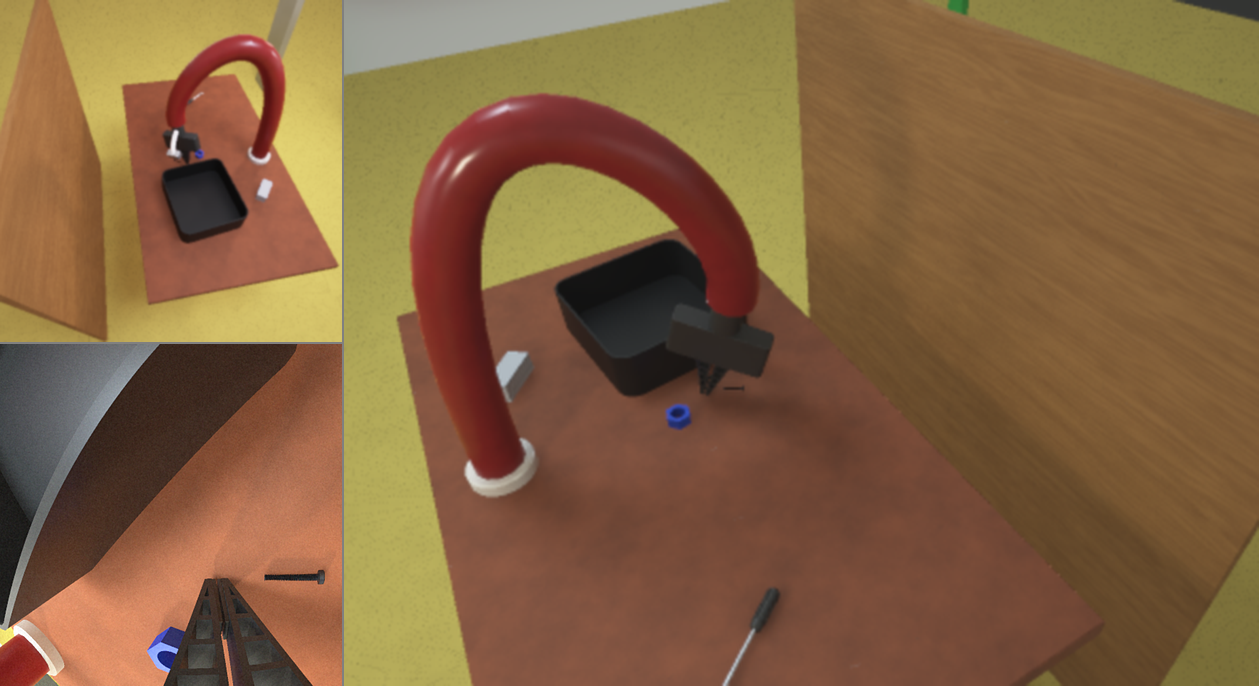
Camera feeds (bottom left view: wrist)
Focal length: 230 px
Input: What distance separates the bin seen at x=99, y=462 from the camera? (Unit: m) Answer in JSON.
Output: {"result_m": 0.050}
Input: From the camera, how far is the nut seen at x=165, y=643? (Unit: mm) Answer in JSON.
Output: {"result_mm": 133}
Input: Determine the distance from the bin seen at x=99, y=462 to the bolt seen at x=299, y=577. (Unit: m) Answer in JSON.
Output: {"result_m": 0.104}
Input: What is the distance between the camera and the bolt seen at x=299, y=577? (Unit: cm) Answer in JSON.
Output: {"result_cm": 10.1}
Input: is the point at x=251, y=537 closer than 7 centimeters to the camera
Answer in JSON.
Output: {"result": false}
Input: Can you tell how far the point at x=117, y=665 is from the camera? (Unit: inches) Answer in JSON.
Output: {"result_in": 7.6}
